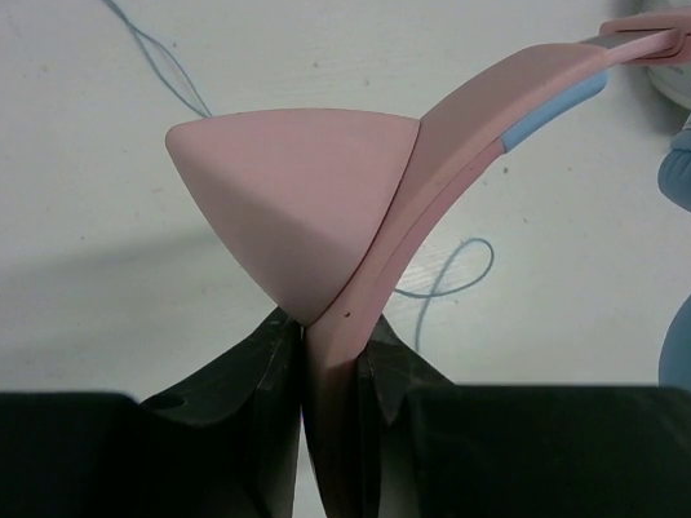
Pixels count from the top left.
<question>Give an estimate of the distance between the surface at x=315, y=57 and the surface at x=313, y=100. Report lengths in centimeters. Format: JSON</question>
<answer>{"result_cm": 3.6}</answer>
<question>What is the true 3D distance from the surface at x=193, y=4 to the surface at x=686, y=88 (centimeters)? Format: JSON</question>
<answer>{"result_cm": 44.4}</answer>
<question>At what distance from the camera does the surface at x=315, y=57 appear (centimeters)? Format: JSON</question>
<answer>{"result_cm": 39.4}</answer>
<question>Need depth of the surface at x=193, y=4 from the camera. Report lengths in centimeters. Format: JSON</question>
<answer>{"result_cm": 36.8}</answer>
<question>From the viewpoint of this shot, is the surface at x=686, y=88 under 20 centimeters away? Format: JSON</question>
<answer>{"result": false}</answer>
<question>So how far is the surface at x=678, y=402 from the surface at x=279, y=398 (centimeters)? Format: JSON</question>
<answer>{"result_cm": 6.4}</answer>
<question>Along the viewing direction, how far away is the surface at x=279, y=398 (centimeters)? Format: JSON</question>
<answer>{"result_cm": 8.6}</answer>
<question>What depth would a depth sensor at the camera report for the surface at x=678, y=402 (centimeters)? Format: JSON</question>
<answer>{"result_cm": 3.3}</answer>
